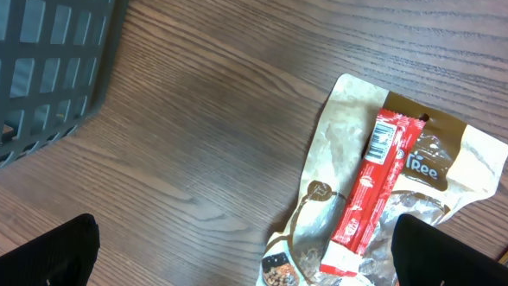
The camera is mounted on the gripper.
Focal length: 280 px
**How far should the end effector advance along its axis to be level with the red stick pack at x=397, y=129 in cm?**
12.3

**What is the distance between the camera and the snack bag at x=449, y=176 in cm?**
22.8

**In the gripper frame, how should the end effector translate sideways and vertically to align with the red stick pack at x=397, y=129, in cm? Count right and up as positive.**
(12.2, -2.1)

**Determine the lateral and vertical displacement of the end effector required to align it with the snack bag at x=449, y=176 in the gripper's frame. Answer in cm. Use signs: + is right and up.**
(17.2, -6.2)

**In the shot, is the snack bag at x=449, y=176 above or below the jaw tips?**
above

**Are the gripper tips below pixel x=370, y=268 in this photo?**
no

